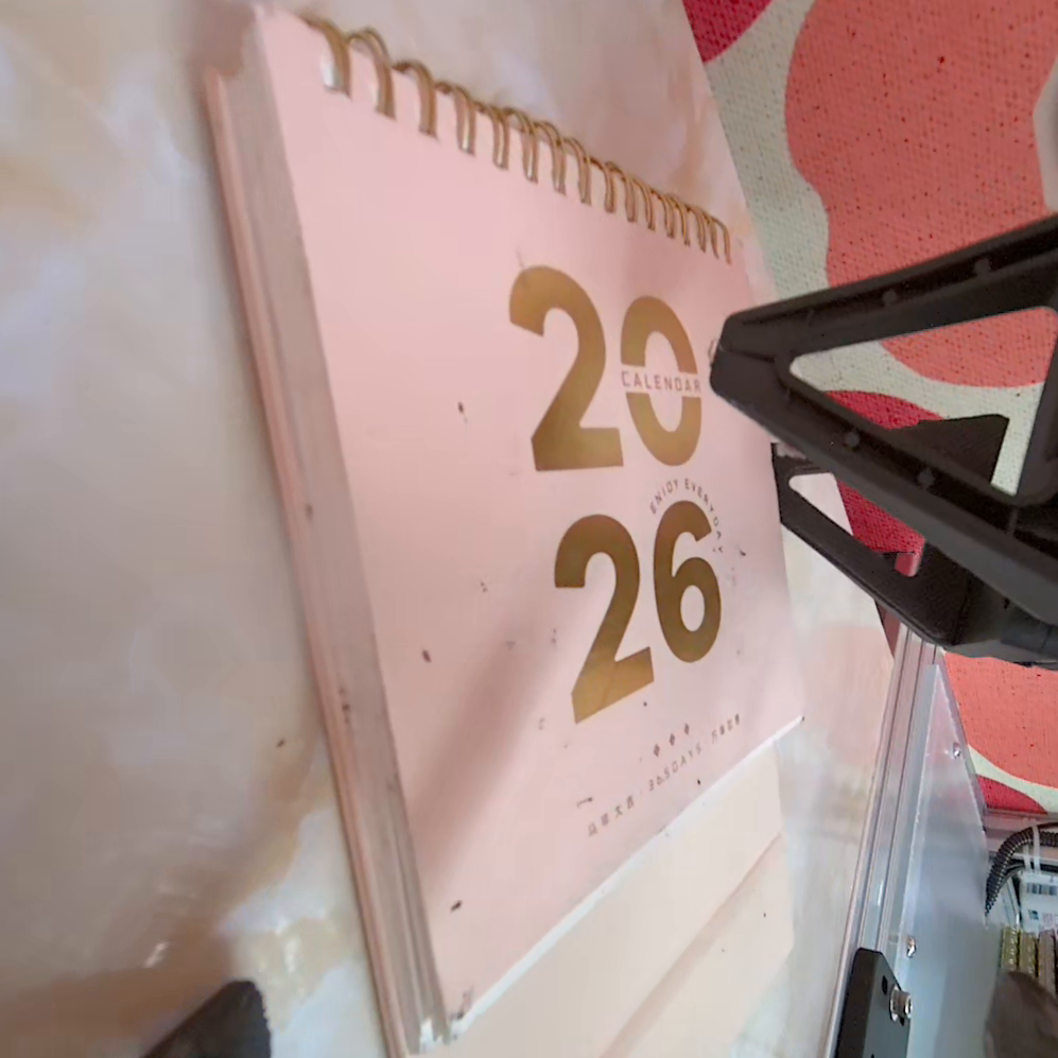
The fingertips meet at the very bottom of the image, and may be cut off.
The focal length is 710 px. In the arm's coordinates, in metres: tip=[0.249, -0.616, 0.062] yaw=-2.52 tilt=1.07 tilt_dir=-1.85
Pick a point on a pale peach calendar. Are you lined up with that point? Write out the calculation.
Pale peach calendar: at (533, 498)
Where the gripper would land if lowered vertically: (462, 962)
Error right in the image ≈ 0.013 m
Error up in the image ≈ 0.072 m
Image right, in the arm's axes = (cos(yaw), sin(yaw)) = (cos(-2.52), sin(-2.52)) = (-0.813, -0.582)
Image up, in the arm's axes = (-sin(yaw), cos(yaw)) = (0.582, -0.813)
Move = error right * image right + error up * image up = 0.013 * (-0.813, -0.582) + 0.072 * (0.582, -0.813) = (0.031, -0.066) m
Goal = tip + move = (0.249, -0.616) + (0.031, -0.066) = (0.280, -0.682) m
Length of the move = sqrt(0.031^2 + (-0.066)^2) = 0.073 m
Lined up (within 0.02 m)? 0.073 >= 0.02, so no
